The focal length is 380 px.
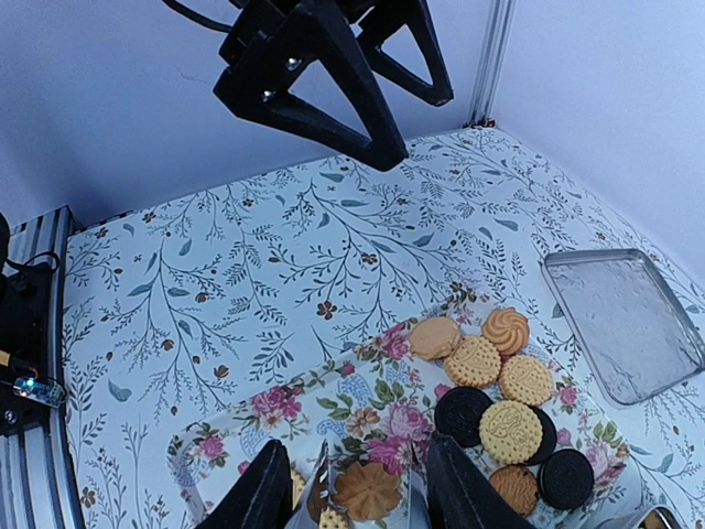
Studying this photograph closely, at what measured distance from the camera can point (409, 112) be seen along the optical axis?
23.85 inches

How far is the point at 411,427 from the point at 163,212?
1.179ft

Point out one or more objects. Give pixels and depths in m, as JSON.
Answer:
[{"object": "brown flower-shaped cookie", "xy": [367, 490], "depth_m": 0.211}]

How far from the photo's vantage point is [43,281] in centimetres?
30.6

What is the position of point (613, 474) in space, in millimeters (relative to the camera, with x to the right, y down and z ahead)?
(197, 161, 206)

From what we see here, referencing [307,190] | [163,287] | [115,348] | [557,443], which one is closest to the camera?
[557,443]

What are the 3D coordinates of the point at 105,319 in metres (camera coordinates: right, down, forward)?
(-0.233, 0.053, 0.297)

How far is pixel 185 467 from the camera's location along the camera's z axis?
214mm

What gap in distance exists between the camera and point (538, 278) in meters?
0.37

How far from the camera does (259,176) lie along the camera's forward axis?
466 millimetres

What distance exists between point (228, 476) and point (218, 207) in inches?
11.75

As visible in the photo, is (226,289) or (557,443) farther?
(226,289)

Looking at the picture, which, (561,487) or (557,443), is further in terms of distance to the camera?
(557,443)

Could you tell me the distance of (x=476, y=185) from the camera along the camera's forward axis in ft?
1.58

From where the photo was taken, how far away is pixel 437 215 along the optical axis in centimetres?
42.7

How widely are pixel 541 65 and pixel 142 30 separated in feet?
1.96

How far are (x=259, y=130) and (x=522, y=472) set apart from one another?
1.671ft

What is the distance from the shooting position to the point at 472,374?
10.60 inches
